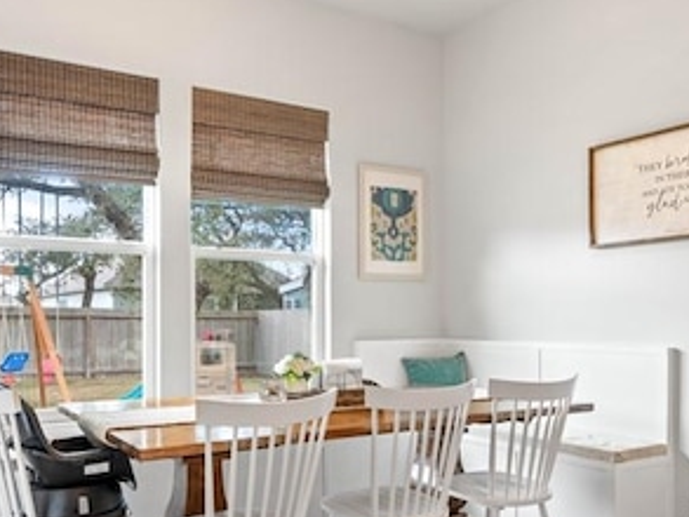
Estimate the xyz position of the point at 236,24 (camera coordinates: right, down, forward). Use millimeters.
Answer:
(-596, -1264, 4079)

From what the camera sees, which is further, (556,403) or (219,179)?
(219,179)

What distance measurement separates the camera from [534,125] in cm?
427

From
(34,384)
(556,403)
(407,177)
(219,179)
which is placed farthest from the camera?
(407,177)

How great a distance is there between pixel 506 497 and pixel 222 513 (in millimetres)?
1060

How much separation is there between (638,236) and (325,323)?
1.73 metres

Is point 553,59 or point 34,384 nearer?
point 34,384

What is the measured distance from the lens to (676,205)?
3515 mm

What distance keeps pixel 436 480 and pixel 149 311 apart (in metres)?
1.75

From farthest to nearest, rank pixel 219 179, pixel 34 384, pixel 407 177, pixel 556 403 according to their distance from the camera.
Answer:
pixel 407 177, pixel 219 179, pixel 34 384, pixel 556 403

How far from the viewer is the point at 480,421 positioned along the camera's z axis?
293cm

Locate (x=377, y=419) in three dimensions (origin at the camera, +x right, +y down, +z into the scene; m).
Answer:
(0.11, 0.55, 2.50)

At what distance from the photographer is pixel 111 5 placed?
366 cm

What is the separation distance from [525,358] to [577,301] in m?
0.43

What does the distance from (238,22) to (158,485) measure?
2465 mm

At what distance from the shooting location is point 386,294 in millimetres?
4590

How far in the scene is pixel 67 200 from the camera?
3.54m

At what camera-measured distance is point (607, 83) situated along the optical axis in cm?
389

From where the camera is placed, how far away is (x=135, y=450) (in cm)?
209

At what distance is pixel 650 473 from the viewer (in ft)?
11.1

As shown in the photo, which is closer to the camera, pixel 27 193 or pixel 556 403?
pixel 556 403

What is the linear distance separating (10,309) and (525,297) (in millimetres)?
2714

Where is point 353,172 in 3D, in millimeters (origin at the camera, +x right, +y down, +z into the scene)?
(48, -508, 4508)
